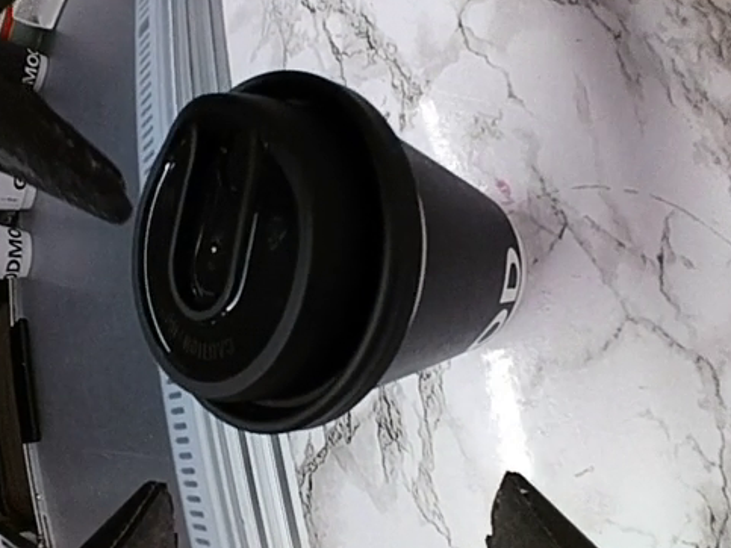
**Question:** Which one's nearer, the spot at pixel column 253, row 298 or the spot at pixel column 704, row 535?
**Answer:** the spot at pixel column 253, row 298

**Question:** hey which is further back, the spot at pixel column 541, row 341 or the spot at pixel column 395, row 224
**Answer:** the spot at pixel column 541, row 341

**Question:** Give the depth of the spot at pixel column 15, row 451 relative to the camera.
**Answer:** 64.9 centimetres

**Question:** Looking at this photo, is the spot at pixel column 147, row 31 farther from the camera than the spot at pixel column 639, row 462? (yes/no)
**Answer:** yes

**Question:** Could you work out the distance between the spot at pixel column 253, row 298 and the spot at pixel column 541, row 341?
**Answer:** 12.3 centimetres

